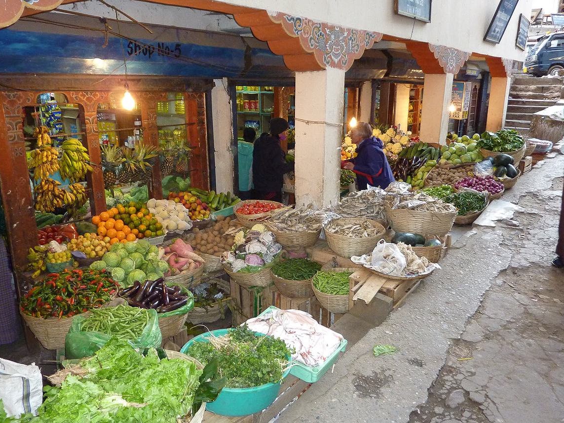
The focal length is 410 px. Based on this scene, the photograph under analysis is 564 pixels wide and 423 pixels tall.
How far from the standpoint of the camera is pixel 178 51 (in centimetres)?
558

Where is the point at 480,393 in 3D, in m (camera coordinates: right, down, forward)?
(1.37, 1.26, 2.83)

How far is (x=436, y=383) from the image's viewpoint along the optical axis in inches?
115

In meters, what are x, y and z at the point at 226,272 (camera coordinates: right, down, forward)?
(-0.67, 0.74, 4.97)

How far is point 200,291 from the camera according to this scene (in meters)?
5.59

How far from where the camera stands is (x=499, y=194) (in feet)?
22.4

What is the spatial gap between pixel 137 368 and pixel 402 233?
3.46m

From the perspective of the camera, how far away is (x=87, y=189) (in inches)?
225

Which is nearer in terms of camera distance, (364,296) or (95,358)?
(95,358)

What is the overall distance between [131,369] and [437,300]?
300cm

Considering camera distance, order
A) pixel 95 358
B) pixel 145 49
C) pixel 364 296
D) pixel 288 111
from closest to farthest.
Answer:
pixel 95 358, pixel 364 296, pixel 145 49, pixel 288 111

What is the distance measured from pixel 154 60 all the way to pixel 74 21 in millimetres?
1132

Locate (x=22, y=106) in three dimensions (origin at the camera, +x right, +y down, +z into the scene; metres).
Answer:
(-2.93, -1.19, 4.62)

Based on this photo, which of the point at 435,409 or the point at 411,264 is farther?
the point at 411,264

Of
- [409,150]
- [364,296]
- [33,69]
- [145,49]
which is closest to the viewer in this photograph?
[364,296]

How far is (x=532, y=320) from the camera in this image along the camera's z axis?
12.2 ft

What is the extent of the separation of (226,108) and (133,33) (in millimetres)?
2378

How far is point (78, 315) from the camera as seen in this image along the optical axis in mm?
3405

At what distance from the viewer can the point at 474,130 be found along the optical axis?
52.9ft

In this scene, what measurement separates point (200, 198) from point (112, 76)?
88.8 inches

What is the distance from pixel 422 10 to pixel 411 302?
4787 millimetres

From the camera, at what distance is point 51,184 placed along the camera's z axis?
514 centimetres
